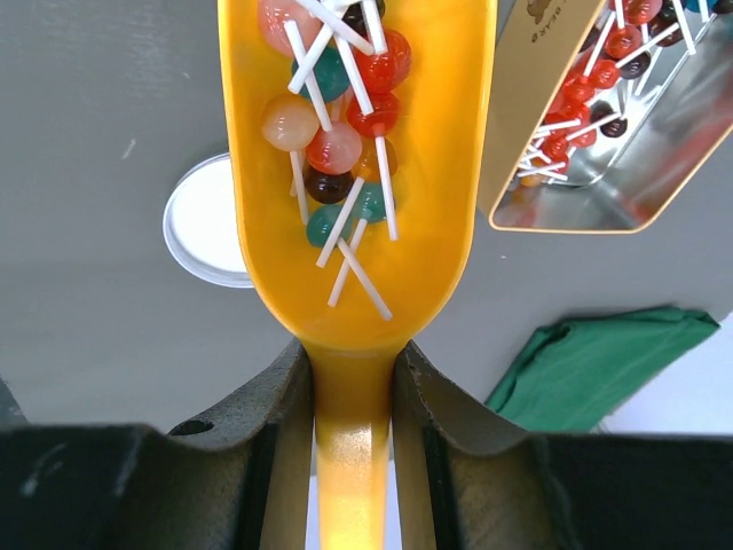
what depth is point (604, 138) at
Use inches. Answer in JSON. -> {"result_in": 10.5}
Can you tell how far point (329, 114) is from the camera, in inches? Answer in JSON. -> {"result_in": 4.4}
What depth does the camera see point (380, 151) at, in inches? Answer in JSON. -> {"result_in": 4.6}
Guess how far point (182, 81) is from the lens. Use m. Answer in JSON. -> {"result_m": 0.182}
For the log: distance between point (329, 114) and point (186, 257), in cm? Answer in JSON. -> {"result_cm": 15.9}
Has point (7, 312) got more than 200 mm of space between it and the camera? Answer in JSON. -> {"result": true}
